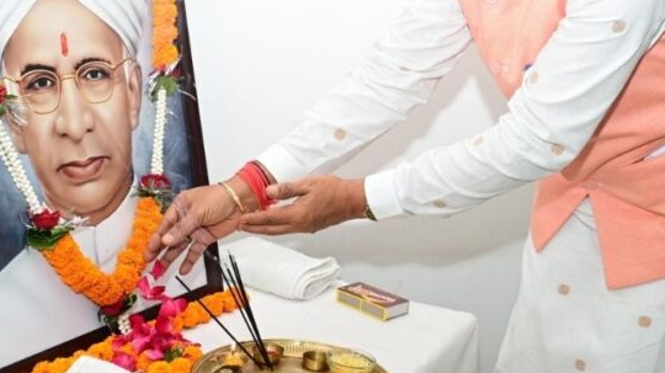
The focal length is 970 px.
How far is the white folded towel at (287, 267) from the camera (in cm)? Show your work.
Endpoints: (219, 252), (336, 284)
Actual size ≈ 29.1 cm
Apparent size = √((336 - 219)² + (284 - 252)²) = 121 px
Distance from the camera = focal length · actual size / apparent size = 970 · 29.1 / 121 = 233.3 cm
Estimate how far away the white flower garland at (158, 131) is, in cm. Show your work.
Endpoints: (162, 88), (156, 175)
Actual size ≈ 18.8 cm
Apparent size = √((162 - 156)² + (175 - 88)²) = 87 px
Distance from the camera = focal length · actual size / apparent size = 970 · 18.8 / 87 = 209.6 cm
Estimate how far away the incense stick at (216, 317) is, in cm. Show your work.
Endpoints: (175, 277), (261, 367)
Actual size ≈ 24.3 cm
Apparent size = √((261 - 175)² + (367 - 277)²) = 124 px
Distance from the camera = focal length · actual size / apparent size = 970 · 24.3 / 124 = 190.1 cm
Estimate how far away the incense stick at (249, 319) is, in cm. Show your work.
Endpoints: (226, 258), (266, 368)
Actual size ≈ 23.2 cm
Apparent size = √((266 - 226)² + (368 - 258)²) = 117 px
Distance from the camera = focal length · actual size / apparent size = 970 · 23.2 / 117 = 192.3 cm
